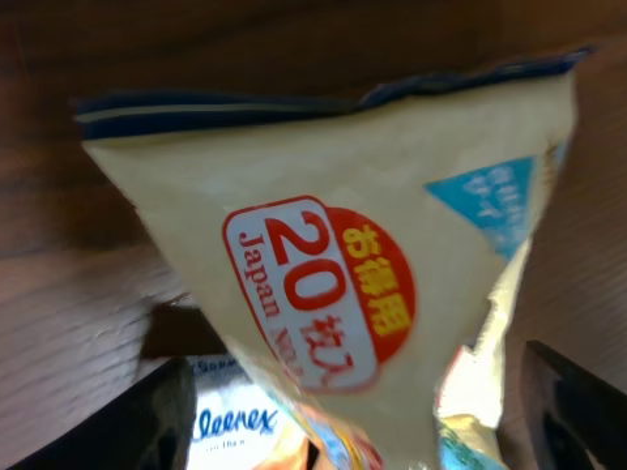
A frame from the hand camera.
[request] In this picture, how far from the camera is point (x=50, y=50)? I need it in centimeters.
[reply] I'd estimate 11.9cm.
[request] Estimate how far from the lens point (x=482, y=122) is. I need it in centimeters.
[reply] About 10.2cm from the camera.
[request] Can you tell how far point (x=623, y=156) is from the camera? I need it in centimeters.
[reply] I'd say 18.2cm.
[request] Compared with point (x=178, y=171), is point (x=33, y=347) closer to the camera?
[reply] no
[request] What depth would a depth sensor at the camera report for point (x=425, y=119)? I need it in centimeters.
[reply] I'd estimate 9.8cm.
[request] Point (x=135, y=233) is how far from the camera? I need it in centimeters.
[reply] 13.2cm, roughly.
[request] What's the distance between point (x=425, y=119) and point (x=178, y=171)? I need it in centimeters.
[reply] I'd say 5.6cm.
